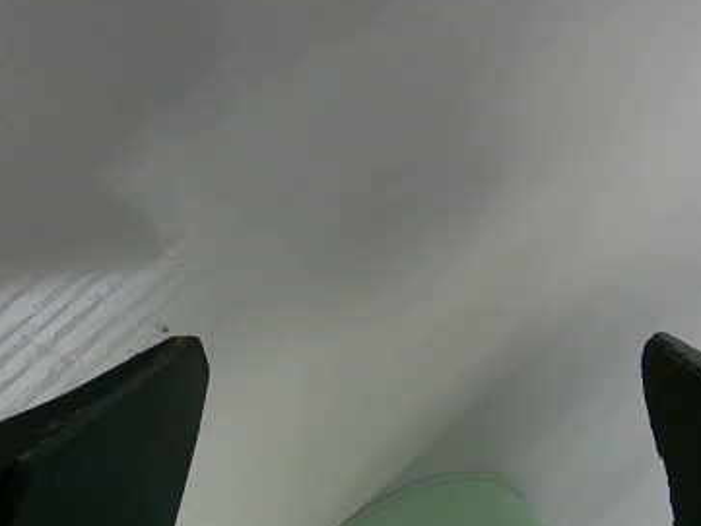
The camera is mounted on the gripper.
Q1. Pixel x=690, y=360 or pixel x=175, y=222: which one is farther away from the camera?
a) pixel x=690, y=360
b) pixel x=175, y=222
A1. b)

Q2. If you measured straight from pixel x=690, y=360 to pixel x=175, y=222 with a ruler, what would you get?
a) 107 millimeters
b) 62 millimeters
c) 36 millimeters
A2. a)

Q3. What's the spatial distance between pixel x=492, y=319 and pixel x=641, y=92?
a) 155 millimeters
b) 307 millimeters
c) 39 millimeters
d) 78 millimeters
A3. d)

